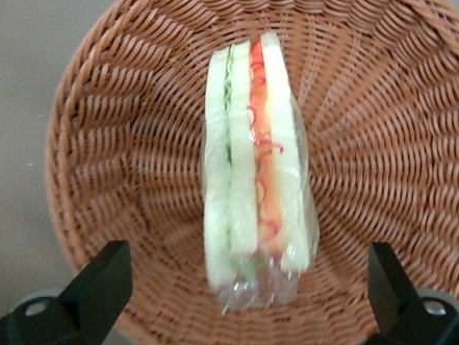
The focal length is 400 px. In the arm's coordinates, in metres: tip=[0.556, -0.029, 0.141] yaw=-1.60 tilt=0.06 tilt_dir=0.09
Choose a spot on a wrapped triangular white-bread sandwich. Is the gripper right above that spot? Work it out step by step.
Wrapped triangular white-bread sandwich: pixel (256, 166)
Going straight down, the gripper lands at: (256, 227)
Gap right in the picture ≈ -0.001 m
Gap up in the picture ≈ 0.025 m
Picture right, in the arm's axes = (cos(yaw), sin(yaw)) = (cos(-1.60), sin(-1.60)) = (-0.029, -1.000)
Picture up, in the arm's axes = (-sin(yaw), cos(yaw)) = (1.000, -0.029)
Move = gap right × picture right + gap up × picture up = -0.001 × (-0.029, -1.000) + 0.025 × (1.000, -0.029) = (0.025, 0.000) m
New position = tip + move = (0.556, -0.029) + (0.025, 0.000) = (0.581, -0.029) m
Distance to move = √(0.025² + 0.000²) = 0.025 m
Lined up (within 0.02 m)? 0.025 ≥ 0.02, so no
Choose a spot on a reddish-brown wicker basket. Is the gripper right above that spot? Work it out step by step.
Reddish-brown wicker basket: pixel (415, 125)
Going straight down, the gripper lands at: (256, 227)
Gap right in the picture ≈ 0.106 m
Gap up in the picture ≈ 0.033 m
Picture right, in the arm's axes = (cos(yaw), sin(yaw)) = (cos(-1.60), sin(-1.60)) = (-0.029, -1.000)
Picture up, in the arm's axes = (-sin(yaw), cos(yaw)) = (1.000, -0.029)
Move = gap right × picture right + gap up × picture up = 0.106 × (-0.029, -1.000) + 0.033 × (1.000, -0.029) = (0.030, -0.107) m
New position = tip + move = (0.556, -0.029) + (0.030, -0.107) = (0.586, -0.136) m
Distance to move = √(0.030² + (-0.107)²) = 0.111 m
Lined up (within 0.02 m)? 0.111 ≥ 0.02, so no
